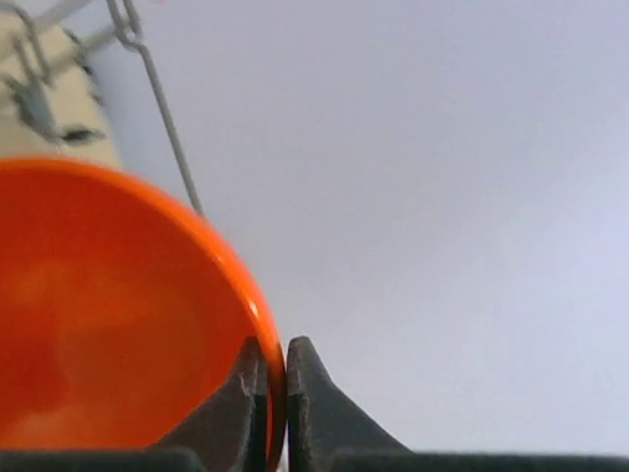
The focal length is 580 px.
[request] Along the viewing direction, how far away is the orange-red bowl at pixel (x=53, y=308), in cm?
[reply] Approximately 17.0 centimeters.
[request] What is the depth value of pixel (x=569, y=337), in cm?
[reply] Approximately 45.7 centimeters.
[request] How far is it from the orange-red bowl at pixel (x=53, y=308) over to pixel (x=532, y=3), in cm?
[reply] Approximately 39.4 centimeters.
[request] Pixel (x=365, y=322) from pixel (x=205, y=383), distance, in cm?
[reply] Approximately 35.2 centimeters.
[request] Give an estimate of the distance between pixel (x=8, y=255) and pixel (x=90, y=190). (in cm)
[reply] Approximately 3.9 centimeters.
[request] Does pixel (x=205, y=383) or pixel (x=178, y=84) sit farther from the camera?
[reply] Pixel (x=178, y=84).
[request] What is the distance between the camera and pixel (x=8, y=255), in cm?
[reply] Approximately 15.9 centimeters.
